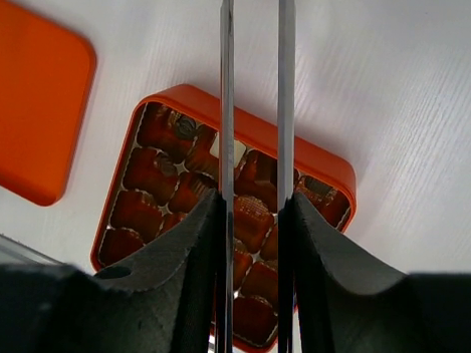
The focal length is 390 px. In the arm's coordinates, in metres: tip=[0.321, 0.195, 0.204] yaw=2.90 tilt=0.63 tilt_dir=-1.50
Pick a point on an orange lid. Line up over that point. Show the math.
Orange lid: at (17, 72)
Where the gripper would land: (310, 111)
Gap right in the picture ≈ -0.278 m
Gap up in the picture ≈ 0.026 m
Picture right, in the arm's axes = (cos(yaw), sin(yaw)) = (cos(2.90), sin(2.90)) = (-0.971, 0.239)
Picture up, in the arm's axes = (-sin(yaw), cos(yaw)) = (-0.239, -0.971)
Move = gap right × picture right + gap up × picture up = -0.278 × (-0.971, 0.239) + 0.026 × (-0.239, -0.971) = (0.264, -0.092) m
Goal = tip + move = (0.321, 0.195) + (0.264, -0.092) = (0.585, 0.103) m
Distance to move = √(0.264² + (-0.092)²) = 0.280 m
Already lined up (within 0.02 m)? 0.280 ≥ 0.02, so no
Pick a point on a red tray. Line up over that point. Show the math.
Red tray: at (167, 165)
Where the gripper would land: (310, 111)
Gap right in the picture ≈ -0.113 m
Gap up in the picture ≈ -0.044 m
Picture right, in the arm's axes = (cos(yaw), sin(yaw)) = (cos(2.90), sin(2.90)) = (-0.971, 0.239)
Picture up, in the arm's axes = (-sin(yaw), cos(yaw)) = (-0.239, -0.971)
Move = gap right × picture right + gap up × picture up = -0.113 × (-0.971, 0.239) + (-0.044) × (-0.239, -0.971) = (0.120, 0.016) m
Goal = tip + move = (0.321, 0.195) + (0.120, 0.016) = (0.441, 0.211) m
Distance to move = √(0.120² + 0.016²) = 0.121 m
Already lined up (within 0.02 m)? 0.121 ≥ 0.02, so no
